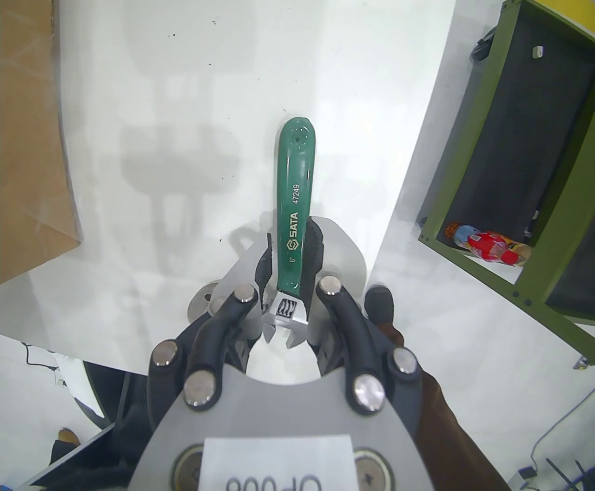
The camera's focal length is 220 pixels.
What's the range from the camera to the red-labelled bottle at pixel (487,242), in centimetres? The camera is 51.7 cm from the red-labelled bottle at pixel (487,242).
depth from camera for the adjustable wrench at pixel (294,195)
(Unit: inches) The camera is 5.0 in from the adjustable wrench at pixel (294,195).
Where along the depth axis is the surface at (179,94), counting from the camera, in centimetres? Estimated at 12.5 cm.
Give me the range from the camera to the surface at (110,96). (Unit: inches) The surface at (110,96) sits about 5.0 in away.
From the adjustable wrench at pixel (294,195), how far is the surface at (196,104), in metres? Roughly 0.079 m.
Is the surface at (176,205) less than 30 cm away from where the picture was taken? Yes.
